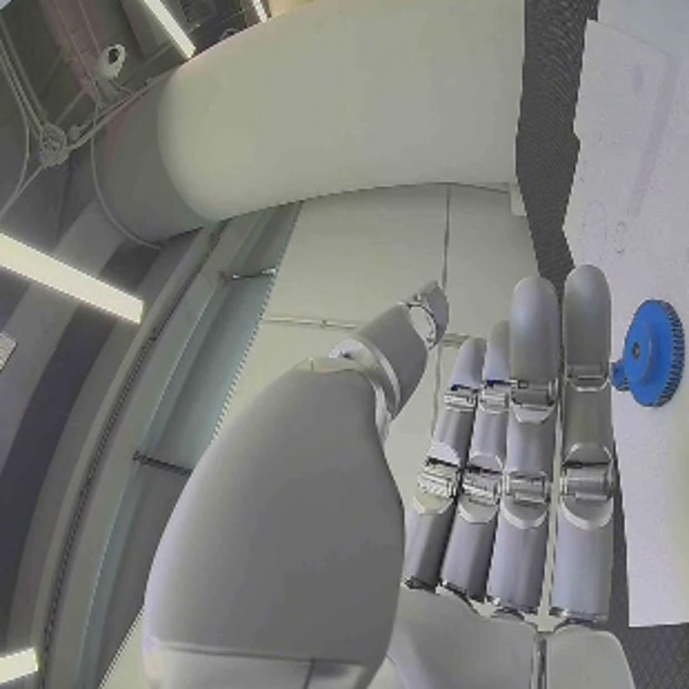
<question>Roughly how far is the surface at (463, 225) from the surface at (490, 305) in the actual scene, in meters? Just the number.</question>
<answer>0.43</answer>
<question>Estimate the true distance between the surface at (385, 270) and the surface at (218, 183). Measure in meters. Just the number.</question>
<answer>0.89</answer>
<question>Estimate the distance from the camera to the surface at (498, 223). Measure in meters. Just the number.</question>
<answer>1.37</answer>
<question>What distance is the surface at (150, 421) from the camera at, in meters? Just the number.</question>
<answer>1.40</answer>
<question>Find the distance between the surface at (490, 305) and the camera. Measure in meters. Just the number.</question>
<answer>1.16</answer>
